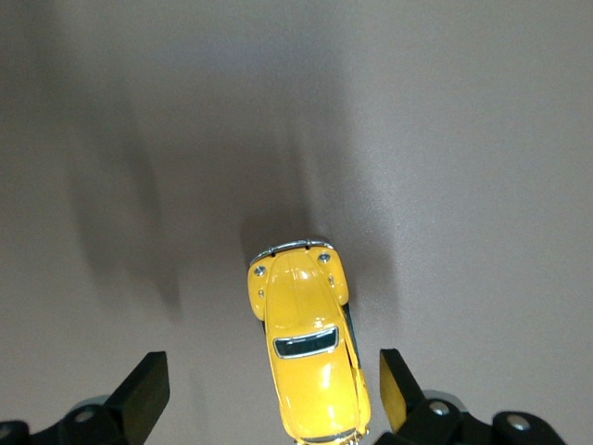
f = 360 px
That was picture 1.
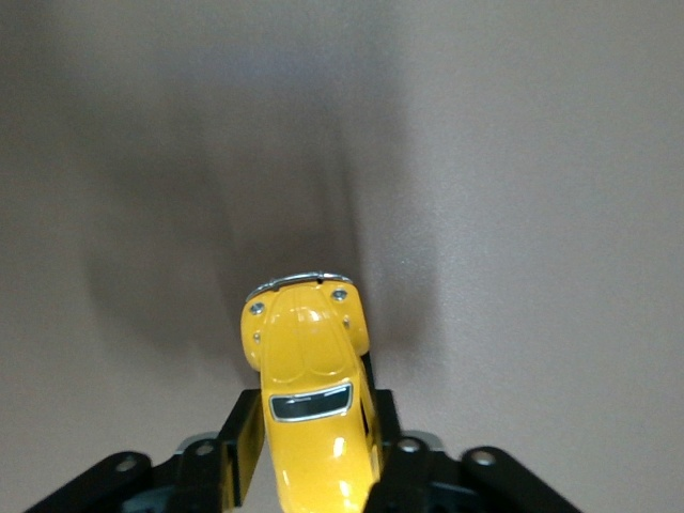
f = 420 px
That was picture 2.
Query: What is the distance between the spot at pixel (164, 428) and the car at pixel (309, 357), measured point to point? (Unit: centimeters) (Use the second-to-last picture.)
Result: 11
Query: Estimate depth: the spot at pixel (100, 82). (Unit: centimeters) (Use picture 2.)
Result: 15
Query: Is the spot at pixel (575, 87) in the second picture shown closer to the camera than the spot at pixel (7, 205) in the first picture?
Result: yes
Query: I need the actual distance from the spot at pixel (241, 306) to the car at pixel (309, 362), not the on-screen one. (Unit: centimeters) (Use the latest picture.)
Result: 4
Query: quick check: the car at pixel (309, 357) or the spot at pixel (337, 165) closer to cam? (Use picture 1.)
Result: car at pixel (309, 357)
